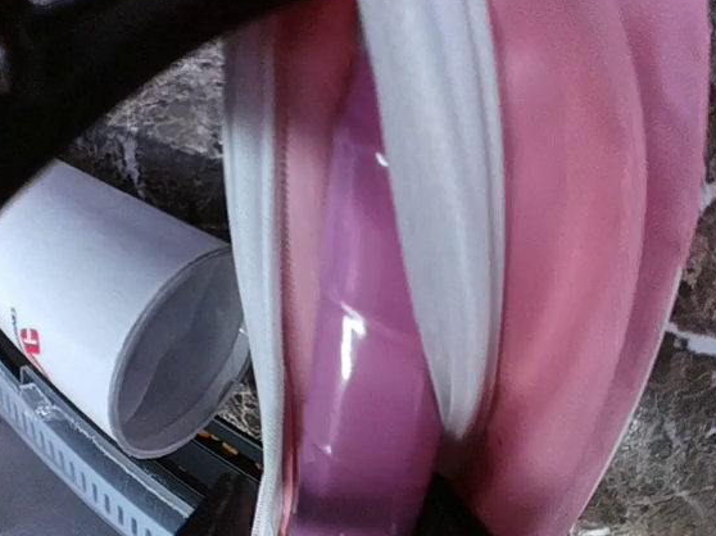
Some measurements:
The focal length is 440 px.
Please report the distance between the lens and the glossy pink racket handle at x=361, y=386.
A) 0.031 m
B) 0.068 m
Answer: B) 0.068 m
Please report the distance between the lens and the open bag at x=598, y=218.
A) 0.061 m
B) 0.097 m
C) 0.157 m
D) 0.038 m
Answer: B) 0.097 m
Please report the distance between the lens and the surface at x=670, y=130.
A) 0.093 m
B) 0.165 m
Answer: A) 0.093 m
Please report the distance between the lens and the surface at x=45, y=509.
A) 0.236 m
B) 0.108 m
Answer: A) 0.236 m
